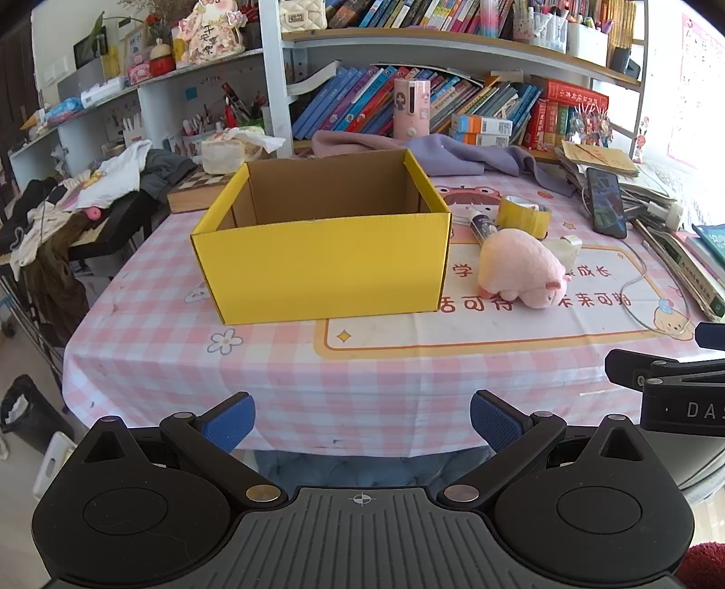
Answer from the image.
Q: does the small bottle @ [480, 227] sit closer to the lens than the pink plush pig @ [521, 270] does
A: no
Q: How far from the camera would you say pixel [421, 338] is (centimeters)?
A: Depth: 33.5 cm.
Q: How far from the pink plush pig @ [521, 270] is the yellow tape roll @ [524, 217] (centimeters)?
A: ~15.8 cm
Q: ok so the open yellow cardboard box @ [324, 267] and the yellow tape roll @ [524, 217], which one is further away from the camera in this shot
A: The yellow tape roll, by depth.
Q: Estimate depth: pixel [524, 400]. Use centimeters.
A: Its depth is about 32.4 cm.
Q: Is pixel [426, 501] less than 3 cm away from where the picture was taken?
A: no
